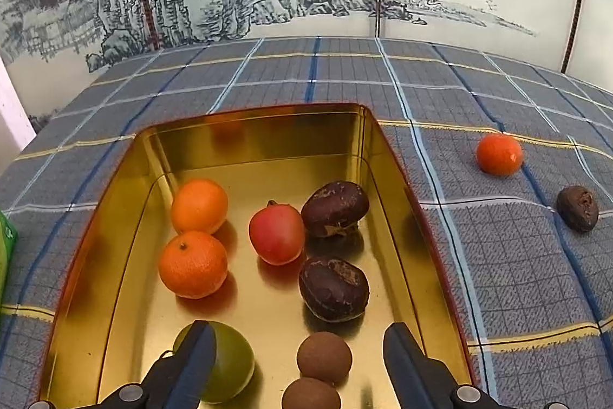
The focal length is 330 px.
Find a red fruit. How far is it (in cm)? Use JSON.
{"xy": [276, 233], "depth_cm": 18.1}
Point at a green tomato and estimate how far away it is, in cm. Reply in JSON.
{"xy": [232, 373], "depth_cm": 13.2}
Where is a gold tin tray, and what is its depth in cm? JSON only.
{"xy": [117, 317], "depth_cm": 17.8}
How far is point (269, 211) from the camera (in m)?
0.19
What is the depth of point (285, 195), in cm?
23.9
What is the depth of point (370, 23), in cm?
59.3
